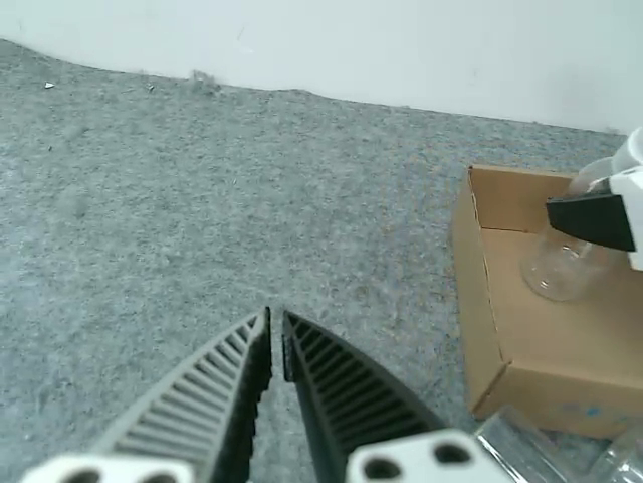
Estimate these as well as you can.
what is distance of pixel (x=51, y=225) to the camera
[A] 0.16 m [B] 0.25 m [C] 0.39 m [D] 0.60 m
[C]
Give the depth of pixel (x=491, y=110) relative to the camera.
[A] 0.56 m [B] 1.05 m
[A]
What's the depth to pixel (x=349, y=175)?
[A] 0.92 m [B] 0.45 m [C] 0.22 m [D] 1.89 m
[B]
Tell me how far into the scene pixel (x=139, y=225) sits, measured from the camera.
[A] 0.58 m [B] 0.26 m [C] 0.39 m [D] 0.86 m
[C]
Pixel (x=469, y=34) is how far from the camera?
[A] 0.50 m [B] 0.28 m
[A]
